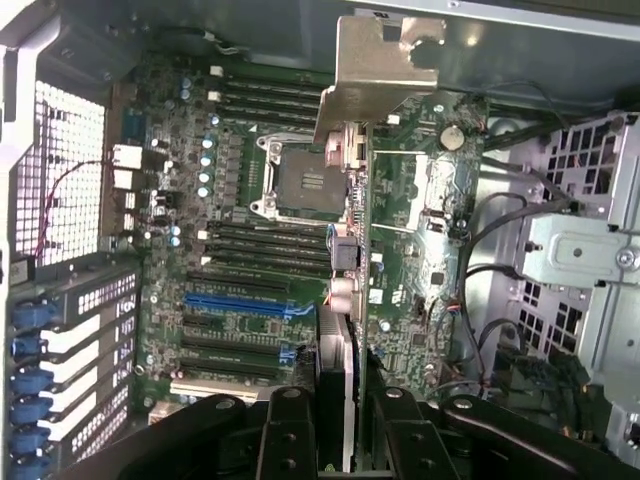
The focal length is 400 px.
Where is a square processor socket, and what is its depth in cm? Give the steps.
Pixel: (310, 185)
Edges: (309, 209), (315, 153)
Span in the image = √((315 - 309)² + (209 - 153)²) = 56 px
Real span ≈ 4.7 cm
Distance = focal length × real span / span in the image = 400 × 4.7 / 56 = 33.6 cm
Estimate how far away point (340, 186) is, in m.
0.338
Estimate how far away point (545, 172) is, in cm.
34.9
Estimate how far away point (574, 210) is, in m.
0.288
